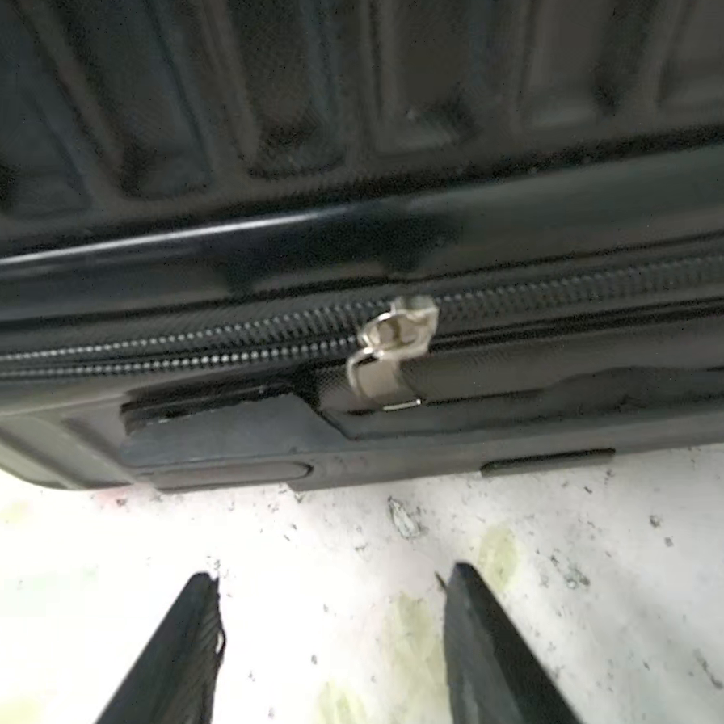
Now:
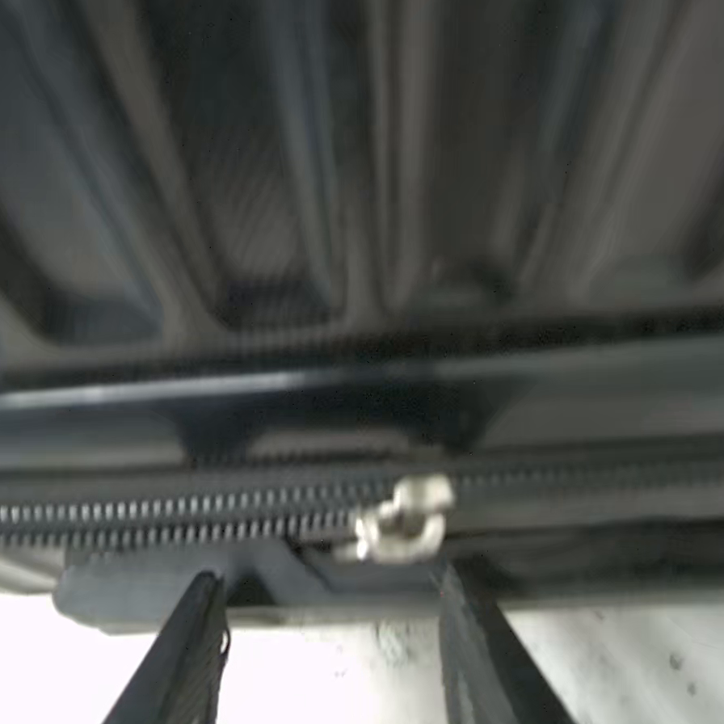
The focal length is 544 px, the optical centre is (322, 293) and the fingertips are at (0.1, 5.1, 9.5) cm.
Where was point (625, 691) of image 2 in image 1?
[610, 546]
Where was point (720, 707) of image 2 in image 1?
[692, 554]
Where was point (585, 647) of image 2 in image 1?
[571, 510]
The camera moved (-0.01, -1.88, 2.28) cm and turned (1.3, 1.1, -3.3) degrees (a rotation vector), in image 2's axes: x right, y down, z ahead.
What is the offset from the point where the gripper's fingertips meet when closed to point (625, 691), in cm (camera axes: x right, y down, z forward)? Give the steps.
Same point in image 1: (610, 546)
Lens distortion: small
Corrected for the turn = (610, 546) rotated by (-1.3, -1.1, 3.3) degrees = (585, 575)
Parallax in y = 575 - 691 = -116 px
Pixels from centre = 575 - 293 = 282 px
Depth = (focal length * move down - pixels from centre * move ahead) / parallax = (544 * (-1.88) - 282 * 2.28) / (-116) = (-1022.72 - 642.96) / (-116) = -1665.68 / (-116) = 14.4 cm
Right of the camera: about 8.1 cm
Down from the camera: about 9.9 cm
From the fingertips = (right, down, depth) - fingertips = (8.1, 9.9, 14.4) - (0.1, 5.1, 9.5) = (8.0, 4.8, 4.9) cm
Would the fingertips close on that exact spot? no
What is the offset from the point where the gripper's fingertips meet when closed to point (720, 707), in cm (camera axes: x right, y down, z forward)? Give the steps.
Same point in image 1: (692, 554)
Lens distortion: small
Corrected for the turn = (692, 554) rotated by (-1.3, -1.1, 3.3) degrees = (665, 587)
Parallax in y = 587 - 707 = -120 px
Pixels from centre = 587 - 293 = 294 px
Depth = (focal length * move down - pixels from centre * move ahead) / parallax = (544 * (-1.88) - 294 * 2.28) / (-120) = (-1022.72 - 670.32) / (-120) = -1693.04 / (-120) = 14.1 cm
Right of the camera: about 10.4 cm
Down from the camera: about 10.1 cm
From the fingertips = (right, down, depth) - fingertips = (10.4, 10.1, 14.1) - (0.1, 5.1, 9.5) = (10.3, 5.0, 4.6) cm
Would the fingertips close on that exact spot? no
